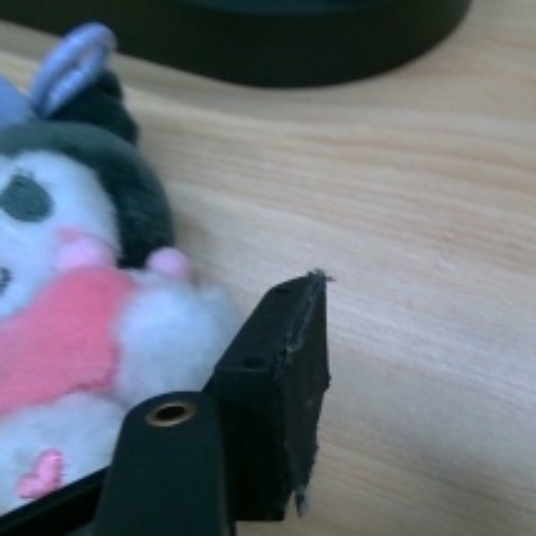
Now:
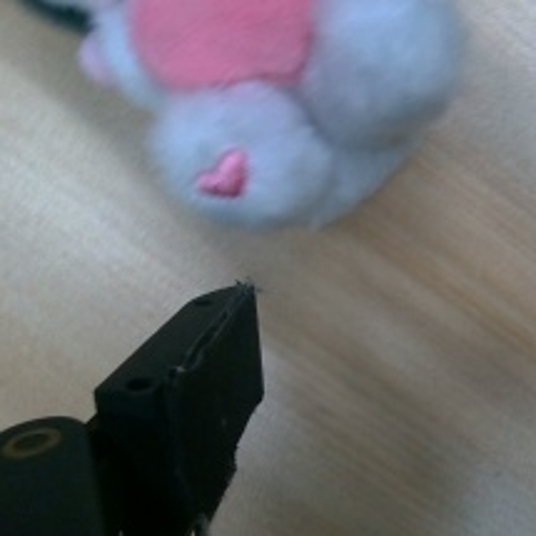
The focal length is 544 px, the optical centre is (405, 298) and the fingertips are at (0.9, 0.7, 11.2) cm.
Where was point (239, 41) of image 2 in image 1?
[55, 364]
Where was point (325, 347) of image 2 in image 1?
out of view
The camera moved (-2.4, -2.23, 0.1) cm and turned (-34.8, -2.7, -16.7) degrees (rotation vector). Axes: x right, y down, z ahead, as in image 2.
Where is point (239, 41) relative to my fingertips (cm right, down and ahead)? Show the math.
Same point in image 1: (55, 364)
Lens distortion: small
Corrected for the turn = (55, 364) rotated by (34.8, 2.7, 16.7) degrees = (78, -107)
Disparity in x = 78 - 239 = -161 px
Pixels from centre = 78 - 405 = -327 px
Depth = (focal length × move right - pixels from centre × move ahead) / disparity = (544 × (-2.4) - (-327) × 0.1) / (-161) = (-1305.6 - (-32.7)) / (-161) = -1272.9 / (-161) = 7.9 cm
Right of the camera = (x - centre x) × depth / focal length = (239 - 405) × 7.9 / 544 = -2.4 cm
Down from the camera = (y - centre y) × depth / focal length = (41 - 298) × 7.9 / 544 = -3.7 cm
Offset = (right, down, depth) - fingertips = (-2.4, -3.7, 7.9) - (0.9, 0.7, 11.2) = (-3.3, -4.4, -3.3) cm
Between the fingers? no
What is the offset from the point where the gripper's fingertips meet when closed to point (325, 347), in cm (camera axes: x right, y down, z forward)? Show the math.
Same point in image 1: out of view, so can't triangulate
Depth ≈ 12.8 cm
Right of the camera = (x - centre x) × depth / focal length = (325 - 405) × 12.8 / 544 = -1.9 cm
Down from the camera = (y - centre y) × depth / focal length = (347 - 298) × 12.8 / 544 = 1.2 cm
Offset = (right, down, depth) - fingertips = (-1.9, 1.2, 12.8) - (0.9, 0.7, 11.2) = (-2.8, 0.5, 1.6) cm
Between the fingers? maybe
